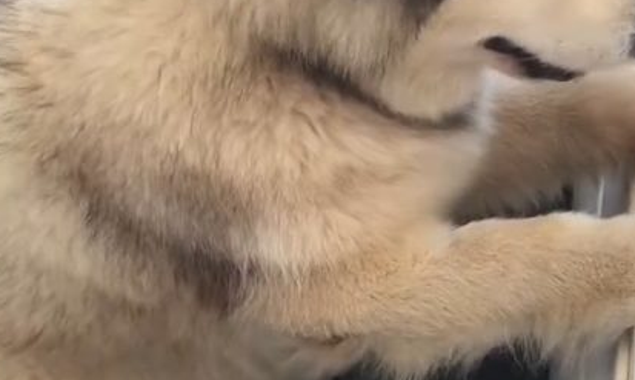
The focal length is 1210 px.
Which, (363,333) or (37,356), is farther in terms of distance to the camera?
(37,356)

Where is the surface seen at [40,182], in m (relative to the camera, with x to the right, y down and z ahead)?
(-0.26, -0.01, 1.15)

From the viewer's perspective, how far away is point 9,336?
50.8 inches

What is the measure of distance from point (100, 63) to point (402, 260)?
12.4 inches

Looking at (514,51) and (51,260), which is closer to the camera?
(514,51)

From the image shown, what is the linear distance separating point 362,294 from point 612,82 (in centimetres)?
37

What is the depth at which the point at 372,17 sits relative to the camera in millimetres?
951

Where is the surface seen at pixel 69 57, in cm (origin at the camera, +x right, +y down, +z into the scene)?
(-22, -12, 109)

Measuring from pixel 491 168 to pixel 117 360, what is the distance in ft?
1.46

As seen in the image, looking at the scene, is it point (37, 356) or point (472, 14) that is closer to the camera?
point (472, 14)

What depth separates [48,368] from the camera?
1312 mm

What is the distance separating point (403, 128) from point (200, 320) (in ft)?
0.99

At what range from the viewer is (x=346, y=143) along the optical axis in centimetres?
104

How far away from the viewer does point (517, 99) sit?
1.28 m

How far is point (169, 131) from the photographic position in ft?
3.43

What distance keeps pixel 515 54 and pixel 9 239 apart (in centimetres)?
54

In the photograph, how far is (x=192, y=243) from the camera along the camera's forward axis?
3.58ft

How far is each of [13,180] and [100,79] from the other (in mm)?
169

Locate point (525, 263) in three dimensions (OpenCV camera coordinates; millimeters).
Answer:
(176, 63, 1017)

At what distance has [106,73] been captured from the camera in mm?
1062

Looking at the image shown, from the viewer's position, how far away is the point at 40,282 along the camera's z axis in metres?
1.22
